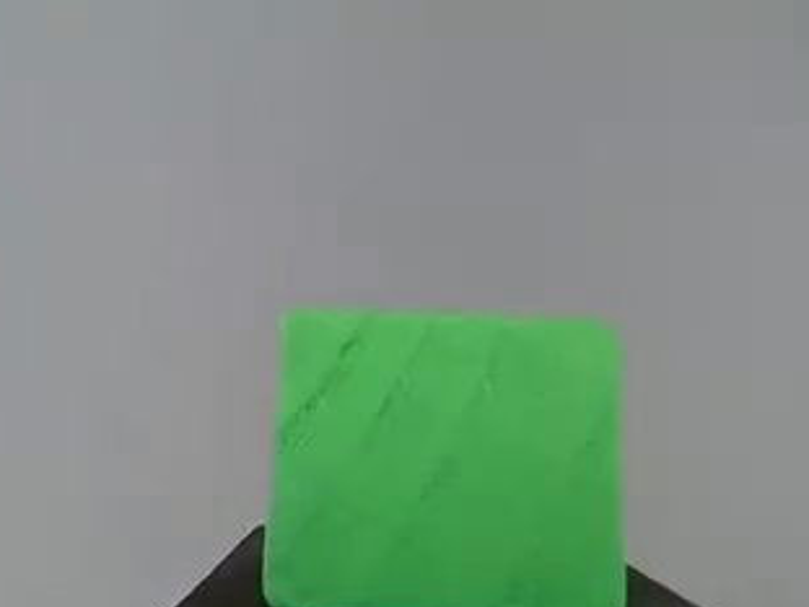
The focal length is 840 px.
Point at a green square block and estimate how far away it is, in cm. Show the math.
Position in the image: (444, 514)
Edge pixels: (275, 460), (619, 475)
Size in pixels = √((619 − 275)² + (475 − 460)²) = 344 px
Physical size ≈ 3.0 cm
Depth = focal length × physical size / size in pixels = 840 × 3.0 / 344 = 7.3 cm
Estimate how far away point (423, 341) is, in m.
0.075
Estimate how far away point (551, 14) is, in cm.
31.9
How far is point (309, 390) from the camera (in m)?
0.074
